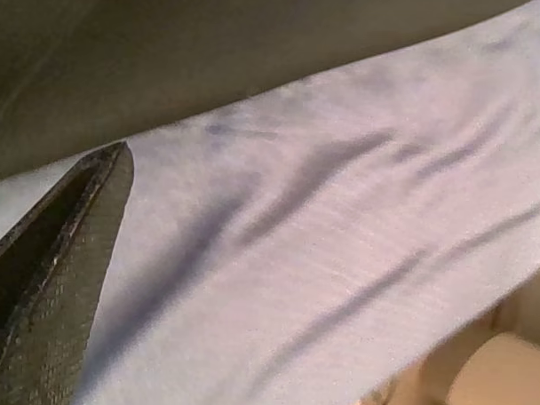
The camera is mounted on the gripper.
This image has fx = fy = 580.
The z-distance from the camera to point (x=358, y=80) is 10.8 inches.
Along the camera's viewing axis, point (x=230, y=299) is 10.4 inches out.
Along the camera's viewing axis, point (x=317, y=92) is 10.2 inches out.
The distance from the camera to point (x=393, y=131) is 12.0 inches.
